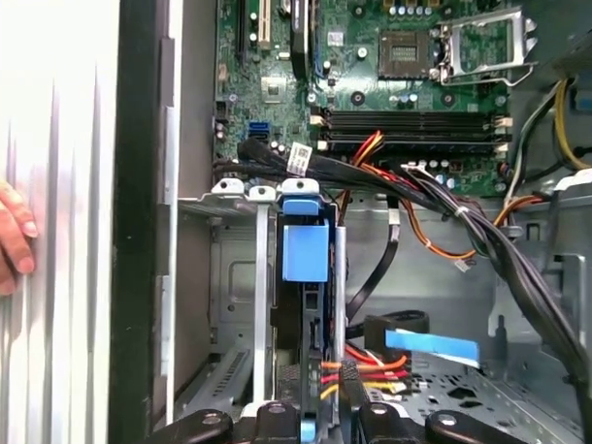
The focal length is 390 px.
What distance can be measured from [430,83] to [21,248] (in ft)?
1.237

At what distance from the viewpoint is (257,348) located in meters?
0.182

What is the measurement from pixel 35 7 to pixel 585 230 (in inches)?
18.71

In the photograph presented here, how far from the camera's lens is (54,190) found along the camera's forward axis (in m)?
0.346

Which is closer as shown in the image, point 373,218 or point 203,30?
point 203,30

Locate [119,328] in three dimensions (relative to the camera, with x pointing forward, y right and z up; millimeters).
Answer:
(164, -76, -46)

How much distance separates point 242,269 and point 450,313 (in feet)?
0.604

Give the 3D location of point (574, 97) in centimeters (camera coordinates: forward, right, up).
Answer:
(32.6, 23.6, 10.6)

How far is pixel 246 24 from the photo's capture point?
0.323 meters

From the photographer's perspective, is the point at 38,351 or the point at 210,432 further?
the point at 38,351

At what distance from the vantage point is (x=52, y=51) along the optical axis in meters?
0.351

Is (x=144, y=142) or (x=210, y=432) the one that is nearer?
(x=210, y=432)

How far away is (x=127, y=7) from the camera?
0.170m

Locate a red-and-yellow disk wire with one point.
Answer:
[370,364]

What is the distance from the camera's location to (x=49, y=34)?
0.352 m

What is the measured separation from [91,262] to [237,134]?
17.4cm

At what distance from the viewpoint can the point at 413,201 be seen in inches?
10.38

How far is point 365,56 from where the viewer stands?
32.4 centimetres
